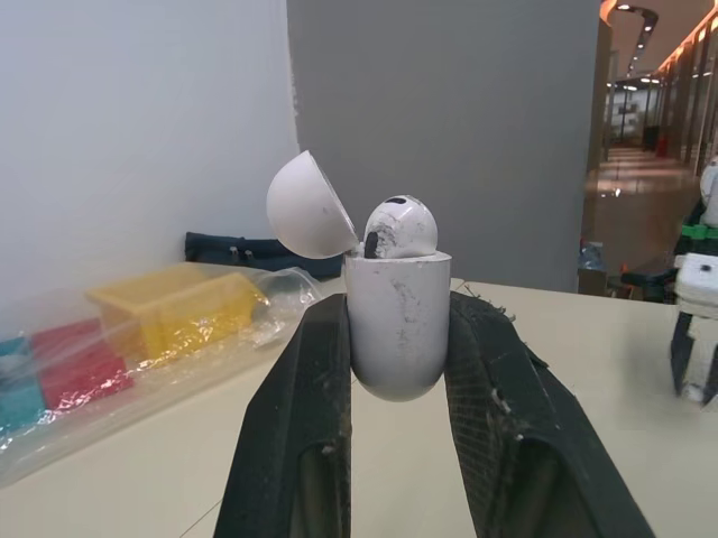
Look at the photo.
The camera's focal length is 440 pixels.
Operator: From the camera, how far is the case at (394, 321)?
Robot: 0.079 meters
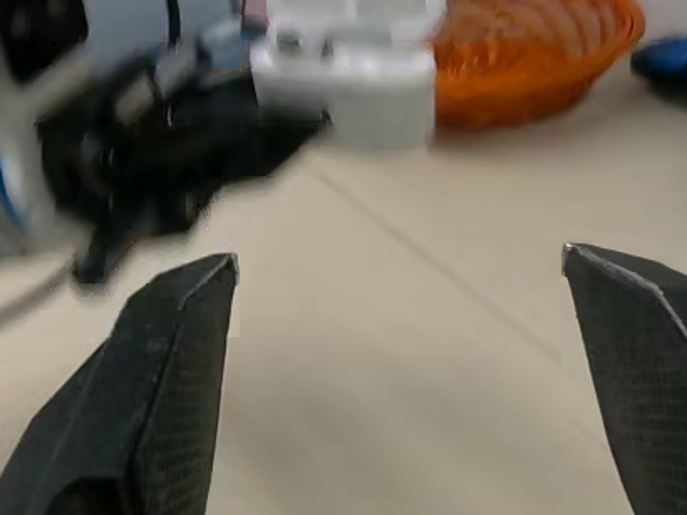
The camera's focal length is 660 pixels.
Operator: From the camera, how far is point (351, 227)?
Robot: 0.516 meters
